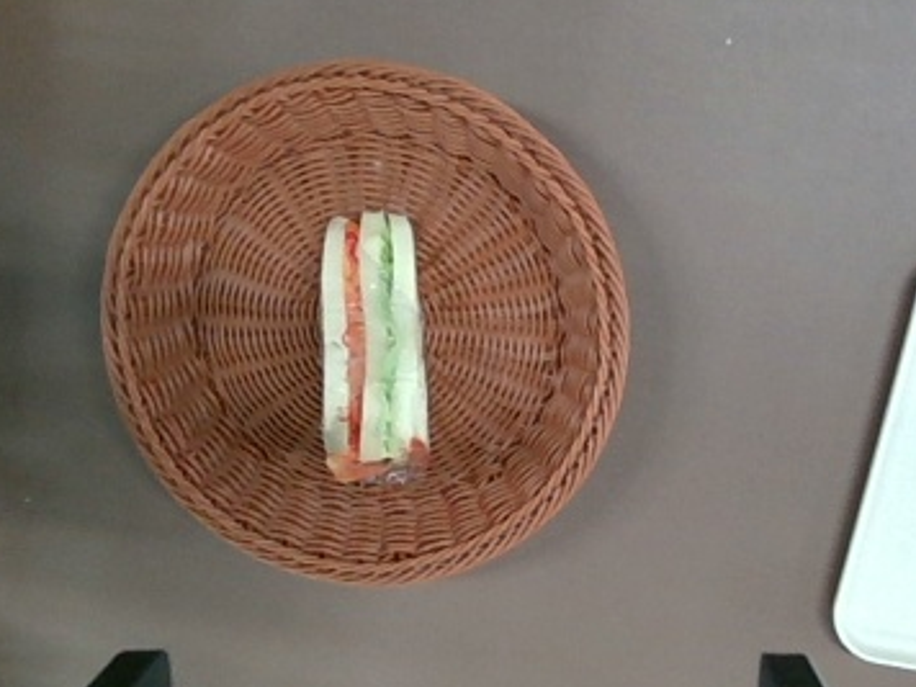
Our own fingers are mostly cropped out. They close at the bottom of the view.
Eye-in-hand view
Relative to the gripper, the sandwich near (369, 348) is on the left.
The approach depth from the fingertips to the sandwich near (369, 348) is about 35.2 centimeters.
